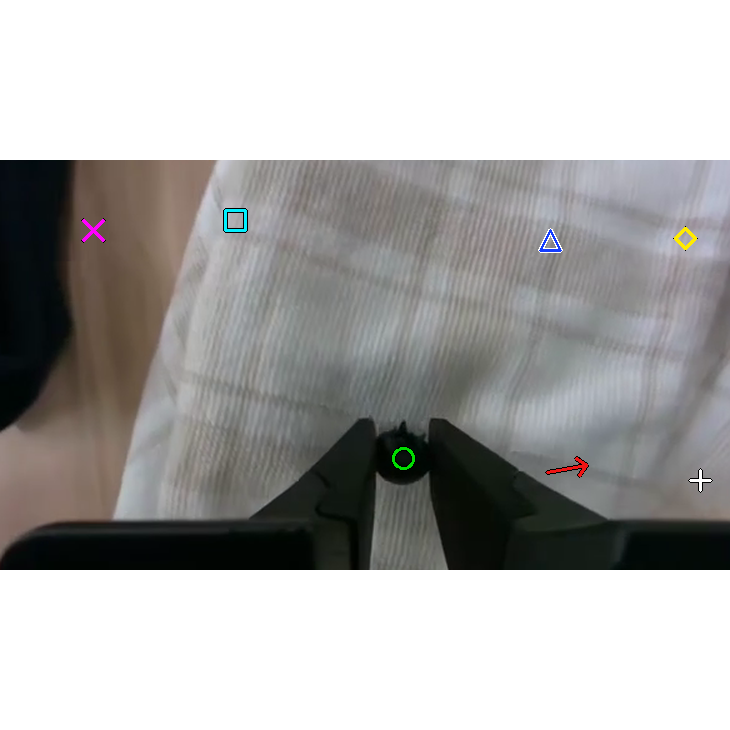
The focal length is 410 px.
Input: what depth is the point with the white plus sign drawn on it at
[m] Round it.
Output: approx. 0.11 meters
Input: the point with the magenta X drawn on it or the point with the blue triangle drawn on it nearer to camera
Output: the point with the blue triangle drawn on it
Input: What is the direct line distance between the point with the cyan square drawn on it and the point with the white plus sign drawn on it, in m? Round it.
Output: approx. 0.15 meters
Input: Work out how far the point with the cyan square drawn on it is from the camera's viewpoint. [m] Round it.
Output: approx. 0.10 meters
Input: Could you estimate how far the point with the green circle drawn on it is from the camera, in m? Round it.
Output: approx. 0.10 meters
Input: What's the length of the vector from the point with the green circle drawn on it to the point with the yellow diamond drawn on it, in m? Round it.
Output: approx. 0.11 meters
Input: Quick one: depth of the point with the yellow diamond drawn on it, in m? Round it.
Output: approx. 0.12 meters
